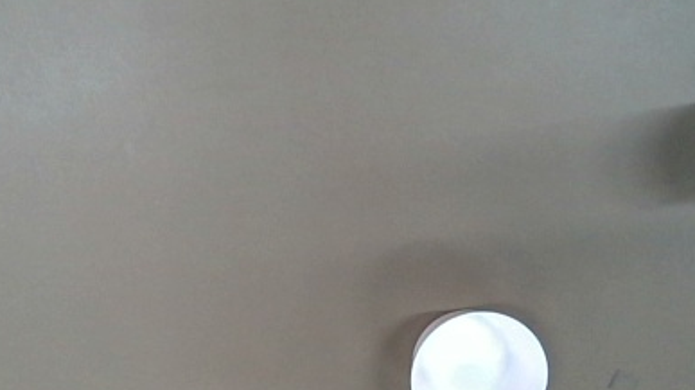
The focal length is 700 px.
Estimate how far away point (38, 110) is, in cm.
61.5
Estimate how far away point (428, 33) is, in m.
0.599
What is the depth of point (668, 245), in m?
0.626
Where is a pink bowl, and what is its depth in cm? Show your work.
Location: (480, 376)
Edge pixels: (410, 376), (548, 376)
Size in the image = 548 - 410 = 138 px
True size ≈ 12.3 cm
Depth = focal length × true size / size in the image = 700 × 12.3 / 138 = 62.4 cm
